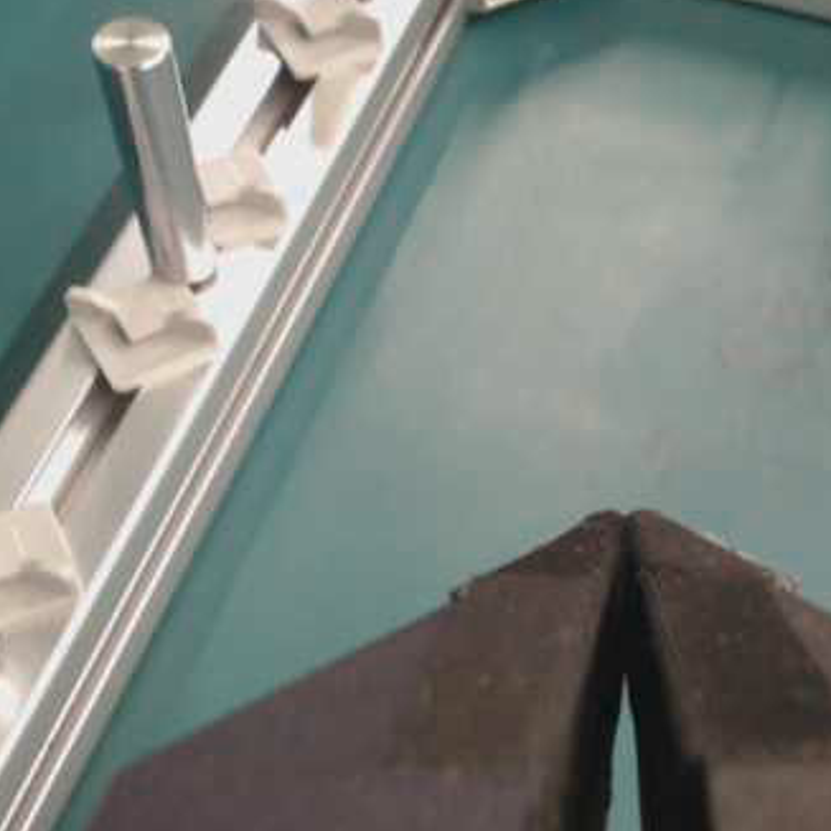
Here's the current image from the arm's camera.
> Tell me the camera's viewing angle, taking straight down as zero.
36°
